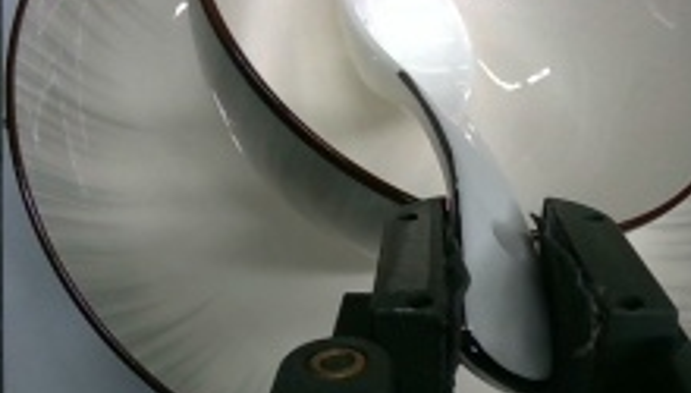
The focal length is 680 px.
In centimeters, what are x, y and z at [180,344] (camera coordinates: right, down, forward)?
(-3.3, 3.1, 14.4)

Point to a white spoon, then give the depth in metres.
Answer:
[441, 48], 0.158 metres

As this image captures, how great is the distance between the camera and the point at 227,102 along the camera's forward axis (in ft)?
0.406

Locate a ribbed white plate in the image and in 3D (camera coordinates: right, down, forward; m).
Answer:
(127,249), at (-0.045, 0.012, 0.150)

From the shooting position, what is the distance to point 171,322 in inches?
5.71

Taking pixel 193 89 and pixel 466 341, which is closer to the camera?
pixel 466 341

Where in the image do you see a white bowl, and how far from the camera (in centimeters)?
(582, 14), 16.5 centimeters

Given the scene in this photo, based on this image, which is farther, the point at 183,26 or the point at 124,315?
the point at 183,26

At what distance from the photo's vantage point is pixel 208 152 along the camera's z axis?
0.563ft

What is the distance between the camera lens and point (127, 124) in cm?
16.6

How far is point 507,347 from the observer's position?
0.085m

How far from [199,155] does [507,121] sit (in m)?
0.076

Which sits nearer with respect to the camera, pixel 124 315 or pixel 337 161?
pixel 337 161

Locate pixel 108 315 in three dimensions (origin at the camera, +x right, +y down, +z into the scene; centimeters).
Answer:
(-4.7, 2.4, 14.2)

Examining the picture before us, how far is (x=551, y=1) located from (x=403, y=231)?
0.339ft

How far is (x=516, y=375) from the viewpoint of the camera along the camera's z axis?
8.4 centimetres

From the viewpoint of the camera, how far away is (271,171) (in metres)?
0.127

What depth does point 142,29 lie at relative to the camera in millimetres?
176

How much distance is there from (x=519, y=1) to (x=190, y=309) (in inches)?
4.27

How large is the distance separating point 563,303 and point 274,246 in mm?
90
